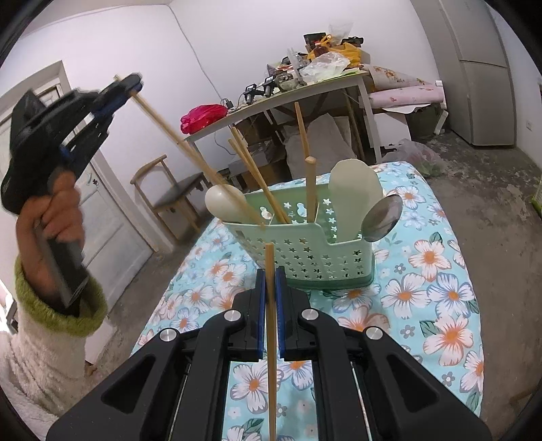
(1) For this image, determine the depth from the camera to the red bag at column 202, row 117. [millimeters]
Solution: Approx. 1097 mm
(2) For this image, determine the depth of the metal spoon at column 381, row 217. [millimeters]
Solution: Approx. 159 mm
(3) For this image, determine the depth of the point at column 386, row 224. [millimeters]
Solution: Approx. 151 mm
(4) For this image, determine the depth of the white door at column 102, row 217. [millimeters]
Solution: Approx. 1355 mm
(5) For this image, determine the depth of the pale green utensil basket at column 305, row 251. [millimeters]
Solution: Approx. 239 mm
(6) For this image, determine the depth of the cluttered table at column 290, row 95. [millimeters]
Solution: Approx. 837 mm
